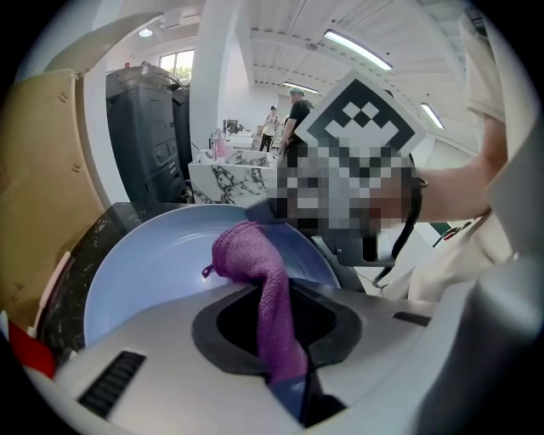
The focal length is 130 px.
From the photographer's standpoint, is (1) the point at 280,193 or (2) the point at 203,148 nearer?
(1) the point at 280,193

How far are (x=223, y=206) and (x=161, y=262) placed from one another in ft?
0.38

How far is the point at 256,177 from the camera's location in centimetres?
64.5

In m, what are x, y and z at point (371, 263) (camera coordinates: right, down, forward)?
(0.095, 0.045, 0.103)

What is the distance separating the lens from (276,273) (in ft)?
0.29

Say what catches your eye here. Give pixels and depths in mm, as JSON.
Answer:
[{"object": "cloth", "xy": [255, 254], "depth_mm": 102}]

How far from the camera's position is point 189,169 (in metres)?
0.57

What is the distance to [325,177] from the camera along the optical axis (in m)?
0.08

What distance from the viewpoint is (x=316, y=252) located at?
14.7 cm

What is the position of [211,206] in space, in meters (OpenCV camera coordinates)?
(-0.091, -0.016, 0.180)

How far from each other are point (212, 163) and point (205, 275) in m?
0.63

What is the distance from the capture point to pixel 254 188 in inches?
26.94

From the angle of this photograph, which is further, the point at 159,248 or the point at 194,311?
the point at 159,248

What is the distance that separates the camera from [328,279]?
0.424 feet

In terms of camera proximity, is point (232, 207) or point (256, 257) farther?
point (232, 207)

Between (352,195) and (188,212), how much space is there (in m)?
0.20

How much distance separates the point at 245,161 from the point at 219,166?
1.401 ft

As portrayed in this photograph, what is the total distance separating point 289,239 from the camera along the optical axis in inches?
6.65
